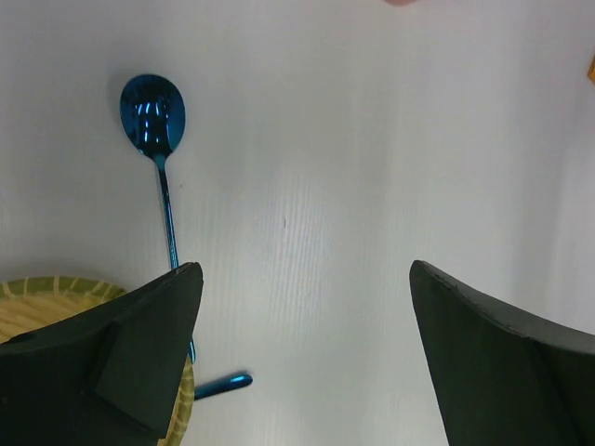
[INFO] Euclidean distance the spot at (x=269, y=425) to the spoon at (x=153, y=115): 269 mm
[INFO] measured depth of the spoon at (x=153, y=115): 235 mm
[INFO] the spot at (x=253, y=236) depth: 284 mm
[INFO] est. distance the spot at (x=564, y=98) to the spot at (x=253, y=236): 406 mm
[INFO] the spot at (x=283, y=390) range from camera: 317 mm
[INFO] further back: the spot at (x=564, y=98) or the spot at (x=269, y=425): the spot at (x=564, y=98)
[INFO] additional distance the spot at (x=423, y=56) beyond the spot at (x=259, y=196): 45 mm
